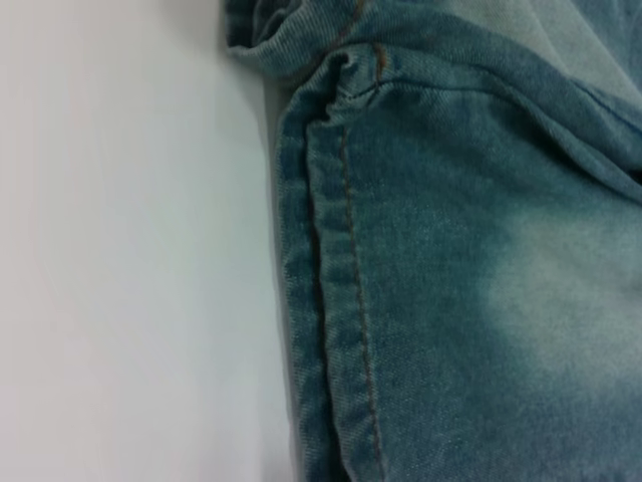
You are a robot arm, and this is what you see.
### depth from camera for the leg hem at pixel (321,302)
7.7 inches

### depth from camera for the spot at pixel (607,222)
11.8 inches

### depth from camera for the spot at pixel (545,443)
10.1 inches

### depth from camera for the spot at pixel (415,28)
7.7 inches

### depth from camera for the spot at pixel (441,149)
8.9 inches

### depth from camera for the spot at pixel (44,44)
6.0 inches

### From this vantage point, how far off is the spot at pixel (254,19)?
7.6 inches

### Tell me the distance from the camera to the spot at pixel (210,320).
6.8 inches

